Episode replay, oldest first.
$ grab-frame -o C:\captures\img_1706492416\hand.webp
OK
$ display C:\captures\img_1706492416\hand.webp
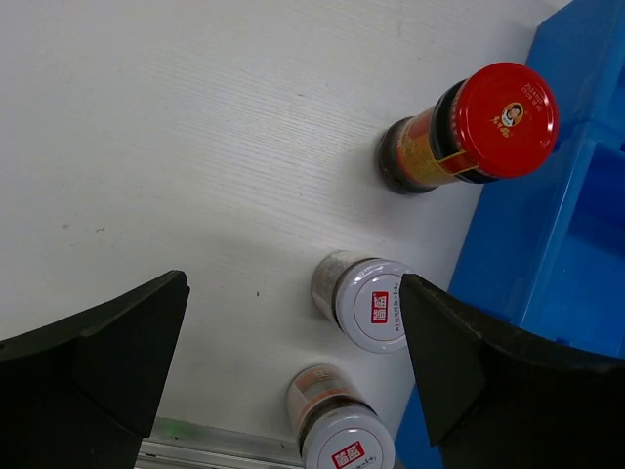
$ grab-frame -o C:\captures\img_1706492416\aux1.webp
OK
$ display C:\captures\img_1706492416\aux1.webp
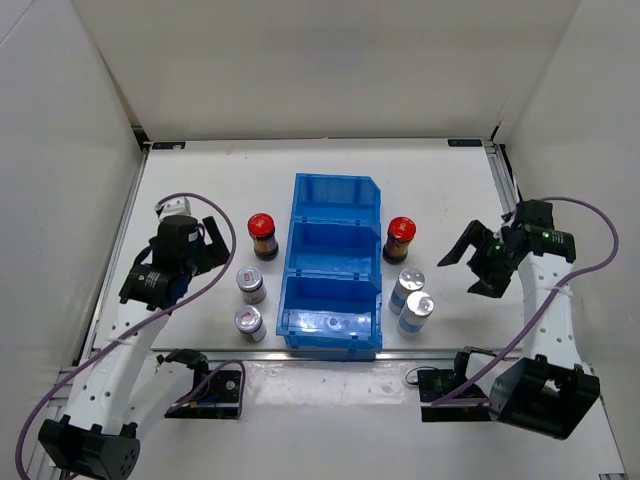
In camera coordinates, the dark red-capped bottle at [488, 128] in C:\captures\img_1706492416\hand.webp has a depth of 0.21 m.
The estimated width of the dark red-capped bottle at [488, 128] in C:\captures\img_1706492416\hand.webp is 0.06 m.
